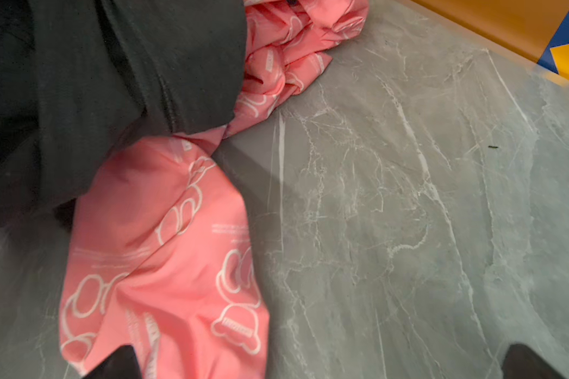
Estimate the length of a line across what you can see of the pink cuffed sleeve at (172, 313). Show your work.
True size ≈ 13.0 cm
Edge pixels: (60, 313), (267, 313)
Apparent size = 267 - 60 = 207 px
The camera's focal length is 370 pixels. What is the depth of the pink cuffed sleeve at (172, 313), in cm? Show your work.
Depth = focal length × true size / apparent size = 370 × 13.0 / 207 = 23.2 cm
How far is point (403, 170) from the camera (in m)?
0.329
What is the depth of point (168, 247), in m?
0.233
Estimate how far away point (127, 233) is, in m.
0.241
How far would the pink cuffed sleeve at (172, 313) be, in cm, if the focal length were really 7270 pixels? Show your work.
Depth = focal length × true size / apparent size = 7270 × 13.0 / 207 = 456.6 cm
